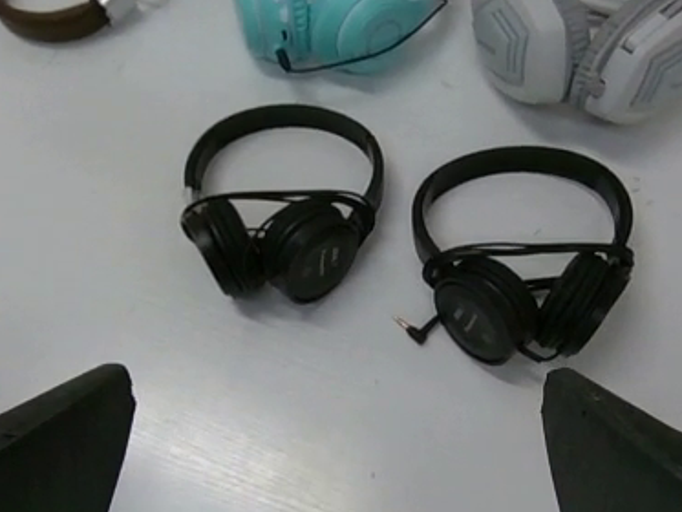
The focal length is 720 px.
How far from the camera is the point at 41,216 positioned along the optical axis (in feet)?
1.846

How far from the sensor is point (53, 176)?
1.901 feet

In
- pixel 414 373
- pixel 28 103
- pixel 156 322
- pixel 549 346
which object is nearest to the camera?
pixel 549 346

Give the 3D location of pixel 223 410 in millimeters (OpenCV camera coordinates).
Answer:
(-78, 103, 478)

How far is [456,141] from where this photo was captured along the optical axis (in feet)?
1.838

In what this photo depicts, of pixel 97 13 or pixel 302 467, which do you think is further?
pixel 97 13

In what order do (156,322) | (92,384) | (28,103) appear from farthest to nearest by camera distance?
(28,103), (156,322), (92,384)

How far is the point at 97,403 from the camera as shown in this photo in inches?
5.15

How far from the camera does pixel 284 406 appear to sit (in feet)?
1.558

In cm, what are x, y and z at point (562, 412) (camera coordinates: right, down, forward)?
(4.2, 3.0, 13.5)

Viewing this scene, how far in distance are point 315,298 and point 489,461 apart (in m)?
0.158

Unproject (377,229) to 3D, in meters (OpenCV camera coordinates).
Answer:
(0.027, -0.019, 0.531)

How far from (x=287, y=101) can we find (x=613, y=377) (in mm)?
329

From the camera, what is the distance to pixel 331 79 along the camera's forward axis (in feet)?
1.966

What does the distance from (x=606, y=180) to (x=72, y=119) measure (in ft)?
1.395

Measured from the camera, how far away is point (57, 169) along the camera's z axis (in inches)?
22.92

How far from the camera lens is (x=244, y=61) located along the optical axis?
617mm

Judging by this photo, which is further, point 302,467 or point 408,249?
point 408,249

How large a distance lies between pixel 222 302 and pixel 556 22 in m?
0.300

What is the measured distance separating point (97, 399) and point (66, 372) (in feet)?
1.319

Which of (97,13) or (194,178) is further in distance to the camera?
(97,13)

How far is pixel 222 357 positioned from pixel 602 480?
405 mm

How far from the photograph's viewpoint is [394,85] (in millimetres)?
591
